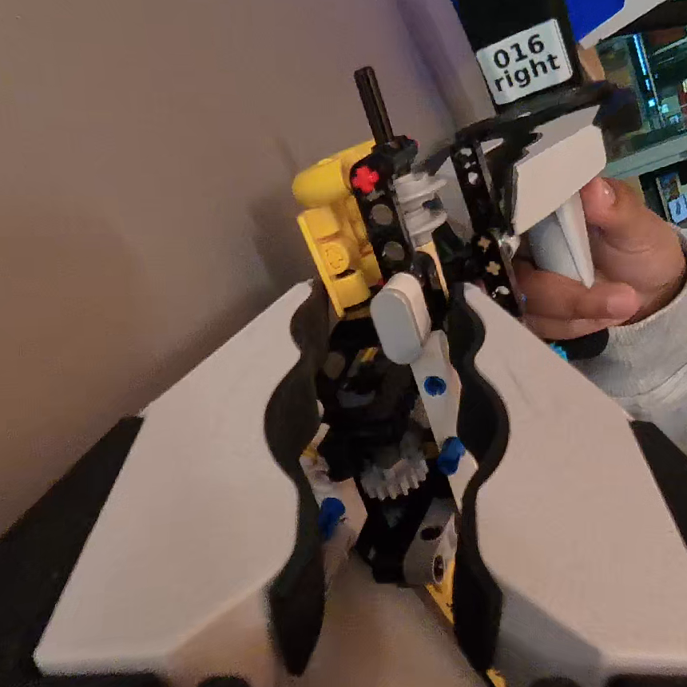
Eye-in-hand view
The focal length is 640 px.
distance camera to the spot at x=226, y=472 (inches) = 3.4
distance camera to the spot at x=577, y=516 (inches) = 3.0
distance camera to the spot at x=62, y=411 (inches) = 4.6
